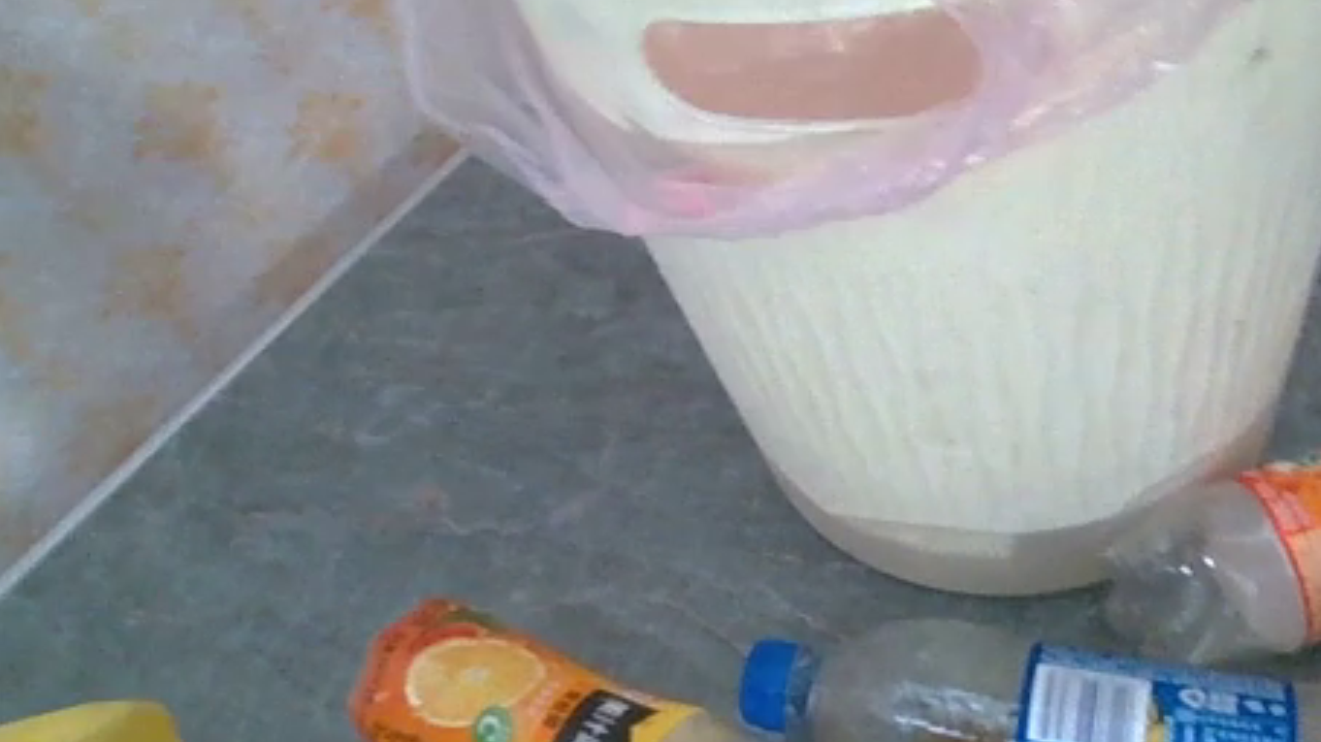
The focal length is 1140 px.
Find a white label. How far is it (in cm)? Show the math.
Pixel: (1083, 714)
Endpoints: (1031, 703), (1149, 724)
Span in the image = sqrt((1149 - 1031)**2 + (724 - 703)**2) = 120 px
Real span ~ 3.4 cm
Distance from the camera = focal length * real span / span in the image = 1140 * 3.4 / 120 = 32.3 cm
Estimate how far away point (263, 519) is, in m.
0.55
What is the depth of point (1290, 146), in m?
0.27
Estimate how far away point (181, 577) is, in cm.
53.9
